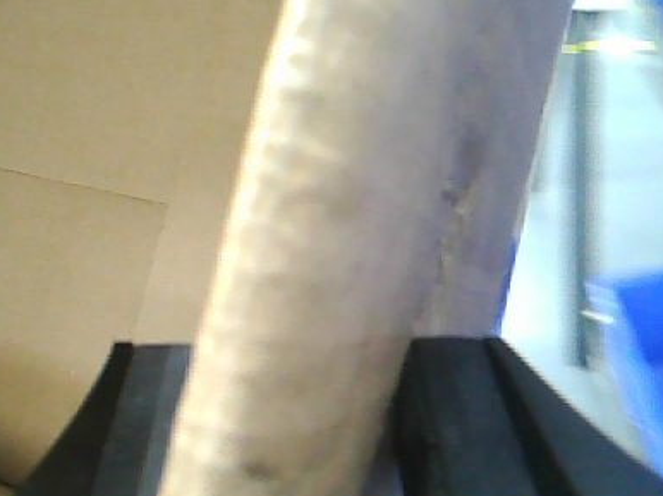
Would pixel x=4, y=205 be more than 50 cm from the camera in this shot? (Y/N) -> N
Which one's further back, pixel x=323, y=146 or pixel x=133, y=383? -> Pixel x=133, y=383
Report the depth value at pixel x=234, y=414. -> ~7.3 cm
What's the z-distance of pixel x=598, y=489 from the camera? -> ~7.9 cm
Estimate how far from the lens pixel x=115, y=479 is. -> ~8.5 cm
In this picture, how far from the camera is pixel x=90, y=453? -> ~8.9 cm
